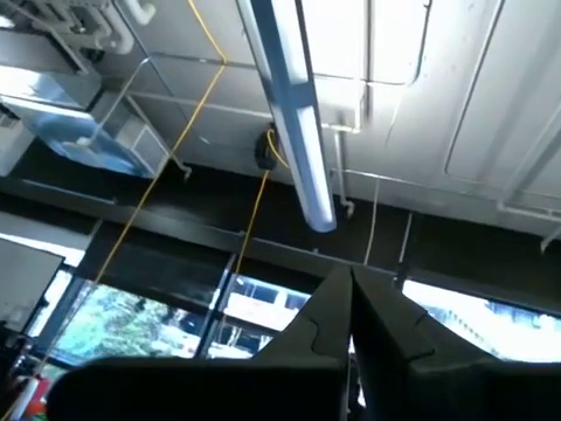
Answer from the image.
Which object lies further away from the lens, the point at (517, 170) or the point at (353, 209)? the point at (353, 209)
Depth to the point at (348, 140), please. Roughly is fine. 247 cm
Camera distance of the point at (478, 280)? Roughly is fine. 279 cm
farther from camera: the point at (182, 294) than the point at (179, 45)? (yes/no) yes
